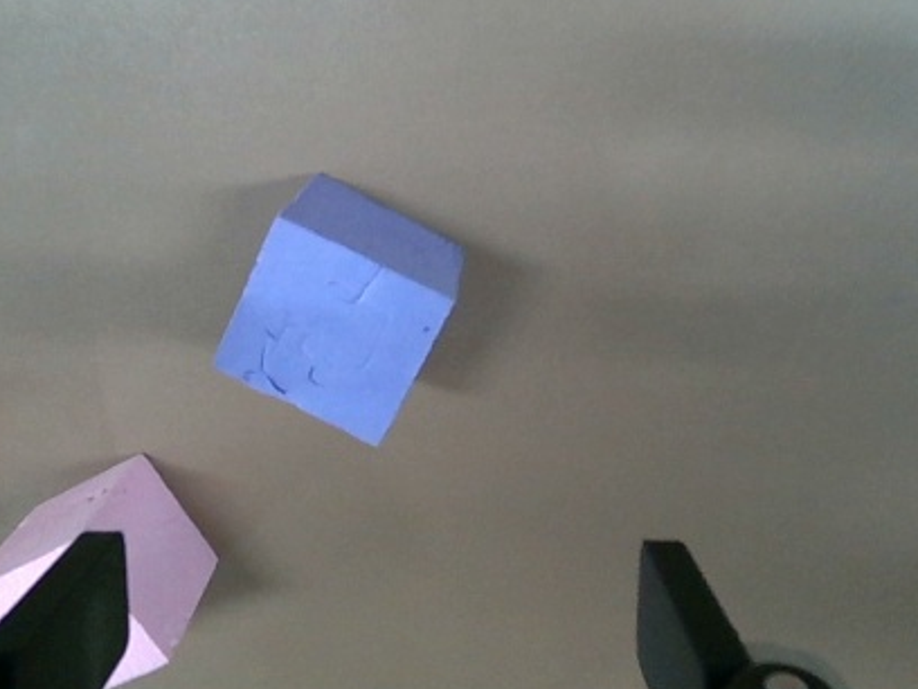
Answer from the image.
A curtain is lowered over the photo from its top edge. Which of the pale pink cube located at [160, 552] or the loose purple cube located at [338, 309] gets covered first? the loose purple cube
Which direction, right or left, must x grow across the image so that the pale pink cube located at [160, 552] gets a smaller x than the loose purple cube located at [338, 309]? right
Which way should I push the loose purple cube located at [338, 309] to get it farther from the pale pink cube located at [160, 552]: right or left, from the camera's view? right
